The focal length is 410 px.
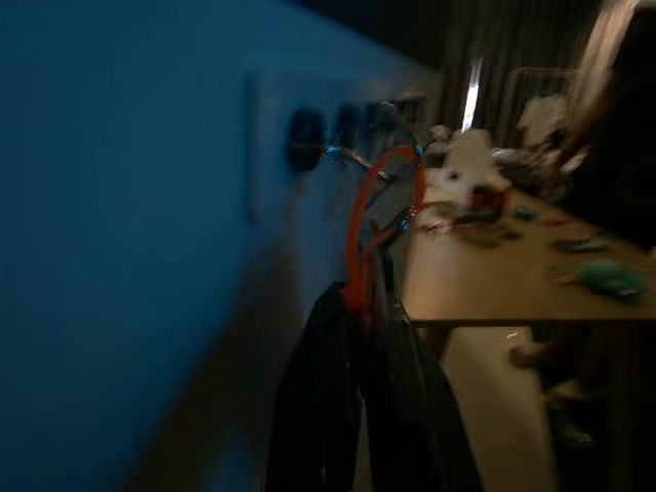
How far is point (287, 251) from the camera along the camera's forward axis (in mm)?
132

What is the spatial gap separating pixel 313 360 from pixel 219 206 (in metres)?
0.041

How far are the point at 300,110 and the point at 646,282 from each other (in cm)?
102.1

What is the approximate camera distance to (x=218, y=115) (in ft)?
0.281

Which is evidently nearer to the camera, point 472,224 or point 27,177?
point 27,177

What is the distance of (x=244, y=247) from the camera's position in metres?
0.107

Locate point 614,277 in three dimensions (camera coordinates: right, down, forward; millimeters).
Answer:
(578, 62, 817)

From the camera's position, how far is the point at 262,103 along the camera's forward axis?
0.098m

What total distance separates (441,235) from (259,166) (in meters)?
0.903

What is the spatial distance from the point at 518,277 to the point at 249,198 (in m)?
0.844

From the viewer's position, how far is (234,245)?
102mm

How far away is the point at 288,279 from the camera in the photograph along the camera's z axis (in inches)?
5.41

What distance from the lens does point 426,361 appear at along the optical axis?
0.077 meters

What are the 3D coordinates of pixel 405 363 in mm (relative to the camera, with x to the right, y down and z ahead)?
(14, 22, 76)

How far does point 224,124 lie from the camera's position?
88 millimetres

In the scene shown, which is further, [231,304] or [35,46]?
[231,304]

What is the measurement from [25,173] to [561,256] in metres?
1.026

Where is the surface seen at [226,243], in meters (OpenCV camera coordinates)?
(-0.025, -0.001, 0.098)

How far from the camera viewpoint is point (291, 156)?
0.118m

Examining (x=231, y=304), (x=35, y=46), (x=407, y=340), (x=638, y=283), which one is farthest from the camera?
(x=638, y=283)

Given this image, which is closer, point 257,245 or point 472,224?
point 257,245

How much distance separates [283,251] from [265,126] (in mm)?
42

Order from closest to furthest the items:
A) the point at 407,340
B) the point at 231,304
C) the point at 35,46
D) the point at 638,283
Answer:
1. the point at 35,46
2. the point at 407,340
3. the point at 231,304
4. the point at 638,283
